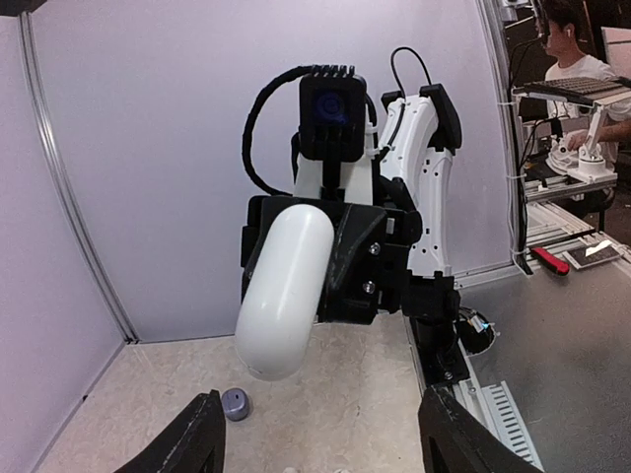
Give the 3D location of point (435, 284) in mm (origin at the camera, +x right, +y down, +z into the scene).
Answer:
(172, 68, 483)

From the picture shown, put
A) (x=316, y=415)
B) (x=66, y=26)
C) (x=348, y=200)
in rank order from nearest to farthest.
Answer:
(x=348, y=200), (x=316, y=415), (x=66, y=26)

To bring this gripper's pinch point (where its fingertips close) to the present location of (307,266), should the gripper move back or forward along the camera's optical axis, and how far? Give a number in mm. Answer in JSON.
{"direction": "forward", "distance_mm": 18}

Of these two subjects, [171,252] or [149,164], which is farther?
[171,252]

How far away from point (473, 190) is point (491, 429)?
1.555 feet

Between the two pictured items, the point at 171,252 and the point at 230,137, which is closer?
the point at 230,137

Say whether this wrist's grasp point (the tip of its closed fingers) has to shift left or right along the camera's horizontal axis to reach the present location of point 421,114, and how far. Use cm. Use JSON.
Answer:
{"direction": "right", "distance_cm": 12.7}

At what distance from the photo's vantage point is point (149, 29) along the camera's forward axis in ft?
1.94

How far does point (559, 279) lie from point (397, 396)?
432mm

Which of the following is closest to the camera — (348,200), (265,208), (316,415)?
(265,208)

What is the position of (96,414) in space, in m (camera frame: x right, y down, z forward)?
(-0.458, 0.368, 0.557)

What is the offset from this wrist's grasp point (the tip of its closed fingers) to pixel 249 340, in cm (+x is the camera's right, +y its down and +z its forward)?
(-2.2, -1.9, 0.7)

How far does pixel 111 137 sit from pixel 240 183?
0.33 m

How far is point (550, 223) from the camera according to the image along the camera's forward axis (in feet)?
2.74

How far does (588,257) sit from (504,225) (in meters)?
0.23

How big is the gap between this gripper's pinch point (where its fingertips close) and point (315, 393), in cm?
48.3

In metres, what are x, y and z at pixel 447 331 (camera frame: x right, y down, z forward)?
(0.209, 0.152, 0.520)

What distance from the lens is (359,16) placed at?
22.46 inches

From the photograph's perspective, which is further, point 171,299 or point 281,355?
point 171,299

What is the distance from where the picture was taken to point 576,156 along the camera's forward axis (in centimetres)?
106.0

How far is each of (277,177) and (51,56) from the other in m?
0.68

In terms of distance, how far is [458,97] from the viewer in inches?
24.02

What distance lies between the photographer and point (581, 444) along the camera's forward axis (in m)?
0.29

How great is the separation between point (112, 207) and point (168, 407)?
19.04 inches

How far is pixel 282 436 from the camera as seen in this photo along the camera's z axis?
46.1cm

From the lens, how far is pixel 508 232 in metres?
0.70

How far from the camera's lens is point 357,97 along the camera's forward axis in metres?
0.17
